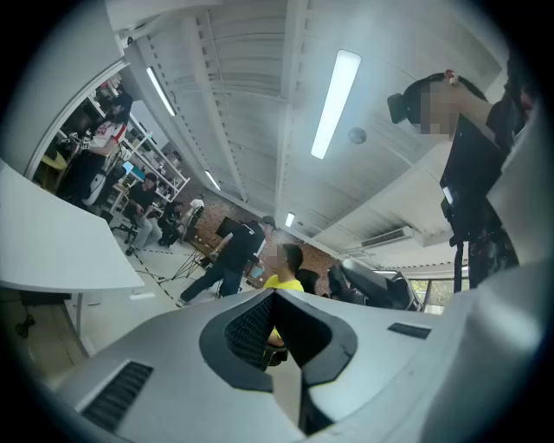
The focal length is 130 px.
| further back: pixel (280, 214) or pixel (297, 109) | pixel (280, 214) |
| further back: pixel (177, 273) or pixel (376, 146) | pixel (177, 273) |
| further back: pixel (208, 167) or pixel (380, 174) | pixel (208, 167) |
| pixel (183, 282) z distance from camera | 192 cm |
